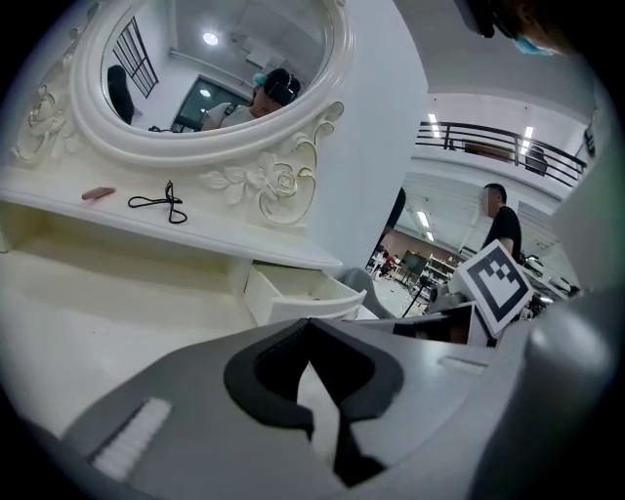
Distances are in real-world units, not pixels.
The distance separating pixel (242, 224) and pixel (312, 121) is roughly 0.244 m.
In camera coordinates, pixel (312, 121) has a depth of 0.240 m.
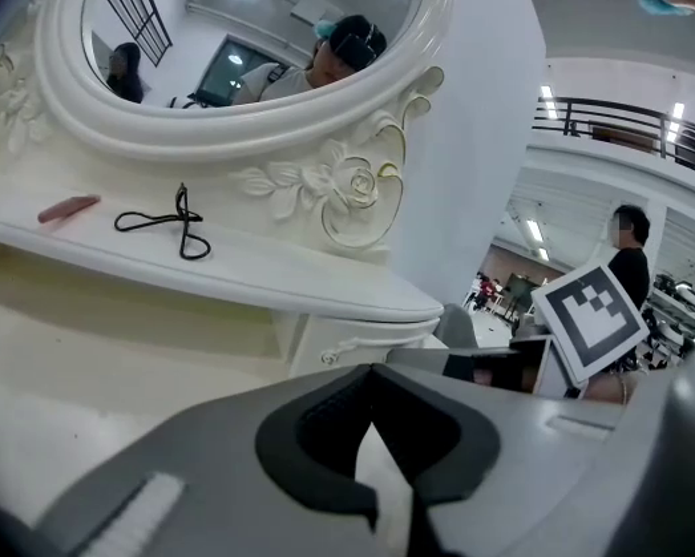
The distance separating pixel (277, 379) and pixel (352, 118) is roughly 0.281 m.
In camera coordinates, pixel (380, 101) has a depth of 0.191 m.
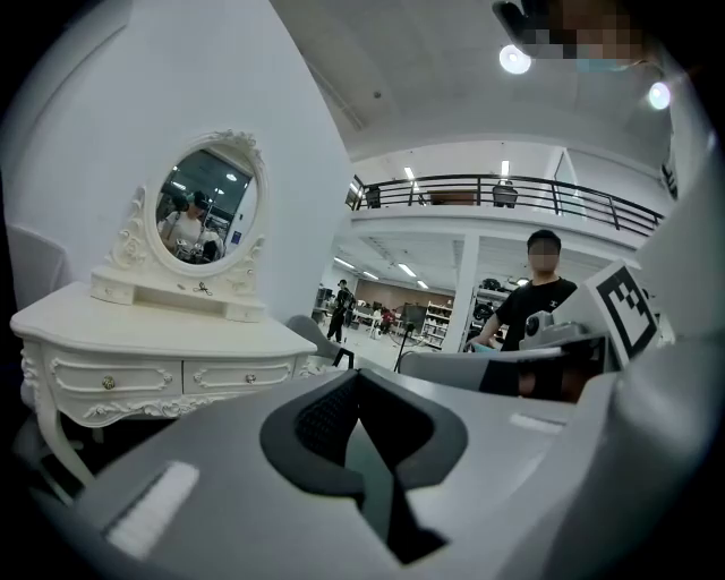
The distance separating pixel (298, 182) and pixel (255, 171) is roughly 0.282 m.
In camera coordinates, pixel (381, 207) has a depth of 3.368 m.
